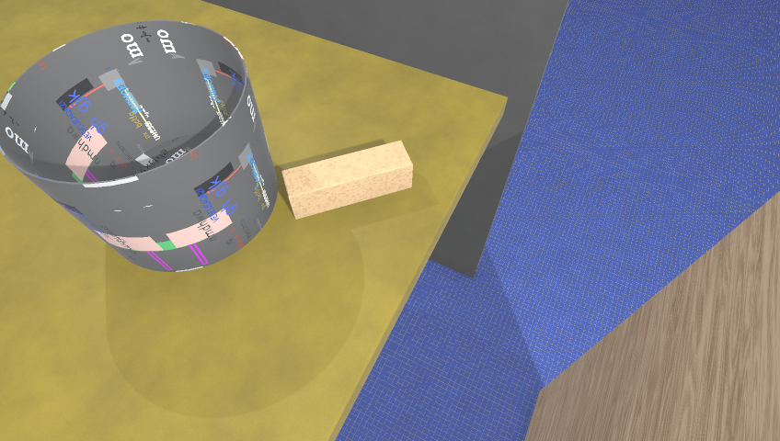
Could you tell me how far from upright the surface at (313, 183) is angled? 90°
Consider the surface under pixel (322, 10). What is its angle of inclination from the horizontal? 90°
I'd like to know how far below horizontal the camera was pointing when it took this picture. 57°
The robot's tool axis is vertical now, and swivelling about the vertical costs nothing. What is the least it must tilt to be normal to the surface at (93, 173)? 87°
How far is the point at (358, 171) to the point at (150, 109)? 21 centimetres
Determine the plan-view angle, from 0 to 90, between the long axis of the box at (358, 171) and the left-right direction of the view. 19°
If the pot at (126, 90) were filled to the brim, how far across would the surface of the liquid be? 17 centimetres
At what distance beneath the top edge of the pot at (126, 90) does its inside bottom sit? 12 centimetres
